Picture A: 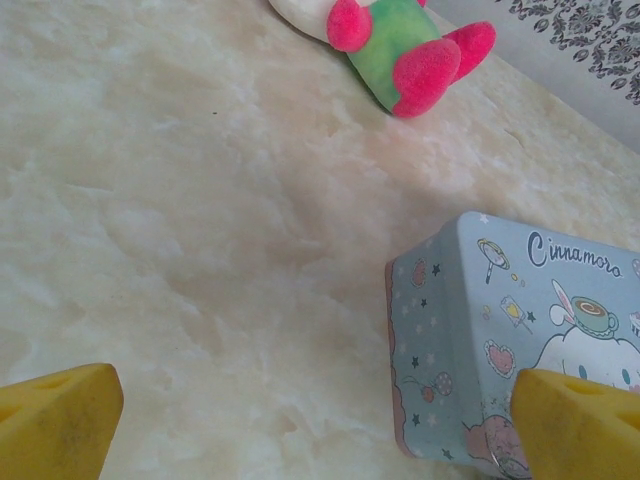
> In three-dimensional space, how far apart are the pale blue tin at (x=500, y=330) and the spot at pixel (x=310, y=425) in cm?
11.1
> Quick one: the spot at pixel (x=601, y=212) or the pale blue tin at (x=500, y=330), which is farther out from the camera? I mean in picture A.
spot at pixel (x=601, y=212)
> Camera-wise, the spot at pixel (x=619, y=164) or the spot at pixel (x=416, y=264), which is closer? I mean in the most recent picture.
spot at pixel (x=416, y=264)
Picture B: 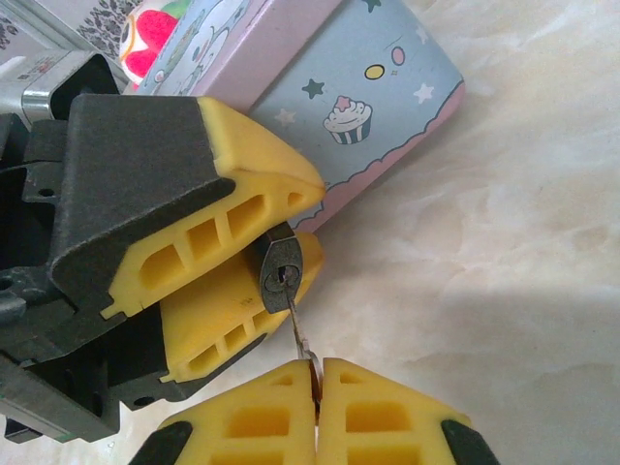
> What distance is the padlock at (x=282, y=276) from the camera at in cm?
12.0
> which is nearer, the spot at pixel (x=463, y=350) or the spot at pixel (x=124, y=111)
spot at pixel (x=124, y=111)
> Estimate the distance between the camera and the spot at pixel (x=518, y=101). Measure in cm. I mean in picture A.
42.8
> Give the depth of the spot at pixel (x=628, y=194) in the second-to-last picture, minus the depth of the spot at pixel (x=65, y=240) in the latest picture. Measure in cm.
37.4
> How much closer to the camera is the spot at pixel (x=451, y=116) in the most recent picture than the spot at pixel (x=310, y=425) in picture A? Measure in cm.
4.3
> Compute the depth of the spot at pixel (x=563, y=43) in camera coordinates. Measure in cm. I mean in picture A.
43.5
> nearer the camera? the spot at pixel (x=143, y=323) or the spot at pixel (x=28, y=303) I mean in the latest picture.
spot at pixel (x=28, y=303)
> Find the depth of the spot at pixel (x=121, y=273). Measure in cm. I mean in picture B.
8.0
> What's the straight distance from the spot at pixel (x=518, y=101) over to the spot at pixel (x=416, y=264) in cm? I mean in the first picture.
30.2
